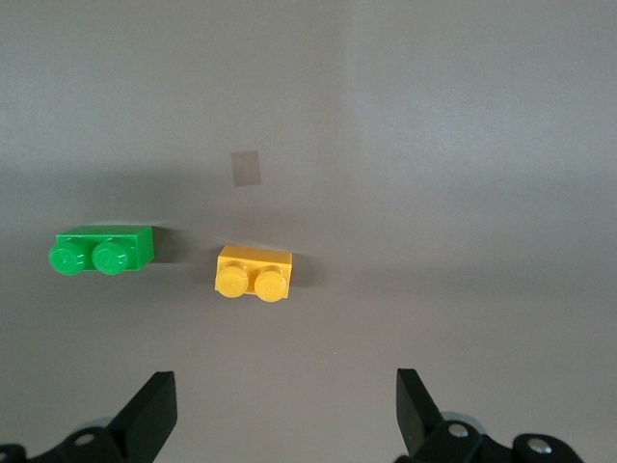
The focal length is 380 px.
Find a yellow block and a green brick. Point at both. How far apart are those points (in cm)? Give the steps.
Yellow block: at (247, 270), depth ≈ 30.9 cm
Green brick: at (112, 250), depth ≈ 28.2 cm
Gap across the image ≈ 10.0 cm
Depth gap = 30.9 - 28.2 = 2.7 cm
Distance = √(gap across the image² + depth gap²) = √(10.0² + 2.7²) = 10.4 cm
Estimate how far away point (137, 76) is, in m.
0.306
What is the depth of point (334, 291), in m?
0.362
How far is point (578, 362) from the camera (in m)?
0.400
